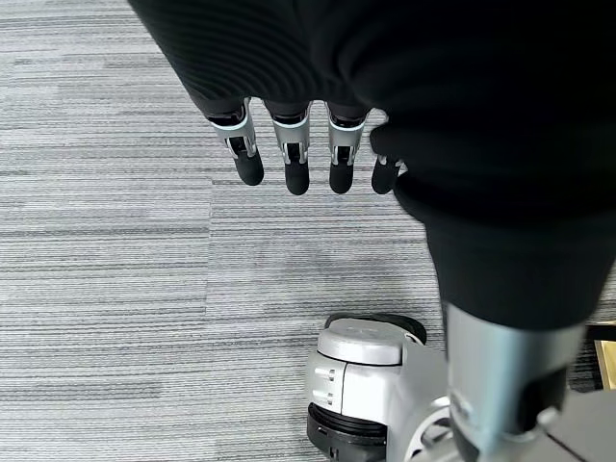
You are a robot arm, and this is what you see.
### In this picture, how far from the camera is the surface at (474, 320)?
7.5 centimeters

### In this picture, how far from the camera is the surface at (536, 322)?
6.8 centimeters

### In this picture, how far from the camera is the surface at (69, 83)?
53.5 centimeters

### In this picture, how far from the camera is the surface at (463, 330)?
8.0 centimeters

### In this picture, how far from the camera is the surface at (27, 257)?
48.4 centimeters

